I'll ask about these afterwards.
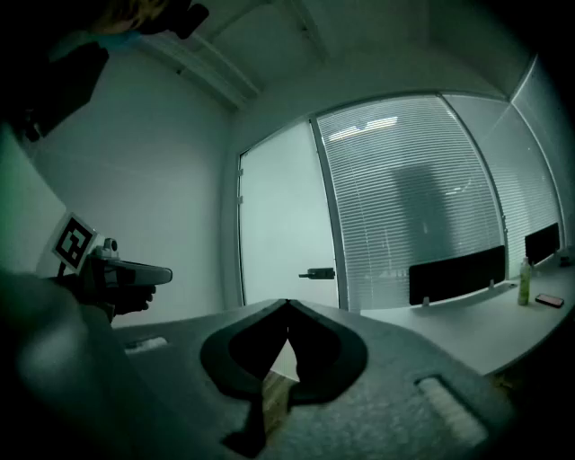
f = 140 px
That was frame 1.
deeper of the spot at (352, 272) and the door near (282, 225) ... the door near (282, 225)
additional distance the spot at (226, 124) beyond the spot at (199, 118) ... 14 inches
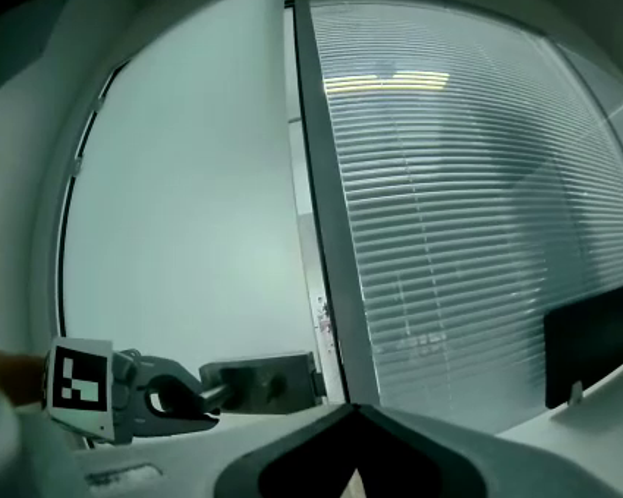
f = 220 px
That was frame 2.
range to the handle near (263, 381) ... 9 inches
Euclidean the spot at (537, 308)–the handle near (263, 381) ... 22 inches
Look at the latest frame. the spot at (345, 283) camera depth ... 15 inches
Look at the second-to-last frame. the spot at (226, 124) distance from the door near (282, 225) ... 72 inches
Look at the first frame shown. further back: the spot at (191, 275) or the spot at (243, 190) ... the spot at (243, 190)
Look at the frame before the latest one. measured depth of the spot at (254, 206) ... 48 inches
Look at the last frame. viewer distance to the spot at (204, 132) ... 21 inches
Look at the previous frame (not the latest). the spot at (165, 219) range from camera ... 37 inches
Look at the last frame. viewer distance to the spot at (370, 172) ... 17 inches
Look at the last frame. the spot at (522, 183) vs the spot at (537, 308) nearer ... the spot at (537, 308)
